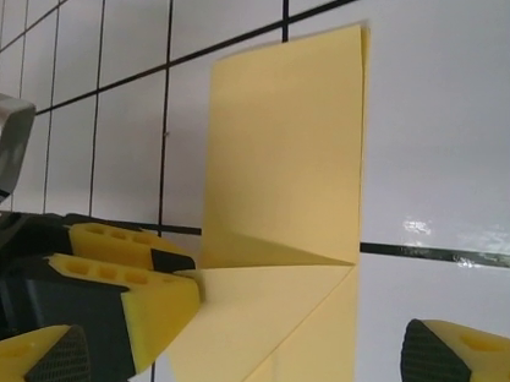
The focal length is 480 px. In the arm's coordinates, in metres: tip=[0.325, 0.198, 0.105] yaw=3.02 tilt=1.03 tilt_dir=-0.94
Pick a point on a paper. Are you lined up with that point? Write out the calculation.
Paper: at (263, 360)
Going straight down, the gripper lands at: (467, 316)
Error right in the image ~ -0.095 m
Error up in the image ~ -0.023 m
Image right, in the arm's axes = (cos(yaw), sin(yaw)) = (cos(3.02), sin(3.02)) = (-0.993, 0.121)
Image up, in the arm's axes = (-sin(yaw), cos(yaw)) = (-0.121, -0.993)
Move = error right * image right + error up * image up = -0.095 * (-0.993, 0.121) + (-0.023) * (-0.121, -0.993) = (0.097, 0.011) m
New position = tip + move = (0.325, 0.198) + (0.097, 0.011) = (0.422, 0.209) m
Length of the move = sqrt(0.097**2 + 0.011**2) = 0.098 m
Lined up (within 0.02 m)? 0.098 >= 0.02, so no
